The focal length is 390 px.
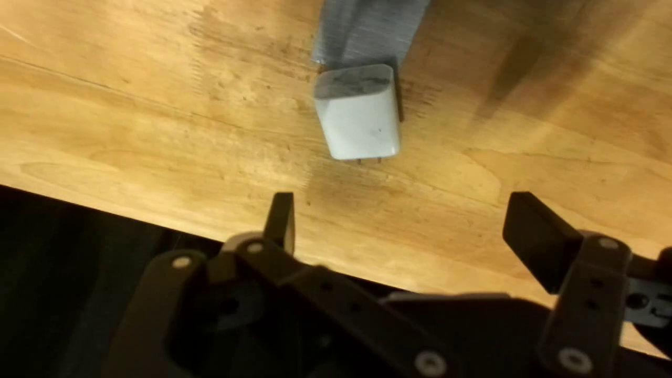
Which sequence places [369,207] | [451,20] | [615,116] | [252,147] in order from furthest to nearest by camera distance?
[369,207] → [252,147] → [615,116] → [451,20]

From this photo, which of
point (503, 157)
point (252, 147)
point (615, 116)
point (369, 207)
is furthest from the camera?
point (369, 207)

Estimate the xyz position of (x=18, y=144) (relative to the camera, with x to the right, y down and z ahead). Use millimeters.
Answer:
(-244, -35, 294)

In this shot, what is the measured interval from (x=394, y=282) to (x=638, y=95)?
9.84 inches

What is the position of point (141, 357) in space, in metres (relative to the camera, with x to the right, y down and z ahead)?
(-0.036, 0.031, 0.071)

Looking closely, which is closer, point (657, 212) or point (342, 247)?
point (657, 212)

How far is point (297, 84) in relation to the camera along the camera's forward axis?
0.222 meters

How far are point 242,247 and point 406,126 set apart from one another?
151 mm

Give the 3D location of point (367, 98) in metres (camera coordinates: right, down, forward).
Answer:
(0.014, -0.044, 0.186)

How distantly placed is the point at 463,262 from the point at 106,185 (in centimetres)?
30.8

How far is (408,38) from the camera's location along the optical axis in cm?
19.3

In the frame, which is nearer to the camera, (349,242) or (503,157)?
(503,157)

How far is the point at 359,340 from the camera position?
0.233ft

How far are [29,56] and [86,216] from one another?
0.186 m

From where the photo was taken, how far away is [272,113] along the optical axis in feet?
0.787

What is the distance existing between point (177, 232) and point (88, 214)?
0.285 feet

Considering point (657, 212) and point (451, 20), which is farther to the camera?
point (657, 212)

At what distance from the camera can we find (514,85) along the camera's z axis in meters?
0.203

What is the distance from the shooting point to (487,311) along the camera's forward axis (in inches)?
3.48

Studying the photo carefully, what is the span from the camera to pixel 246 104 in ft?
0.779

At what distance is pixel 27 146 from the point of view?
11.61 inches

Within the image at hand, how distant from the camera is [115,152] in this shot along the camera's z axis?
0.287 metres

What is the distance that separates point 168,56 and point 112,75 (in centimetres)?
4.4
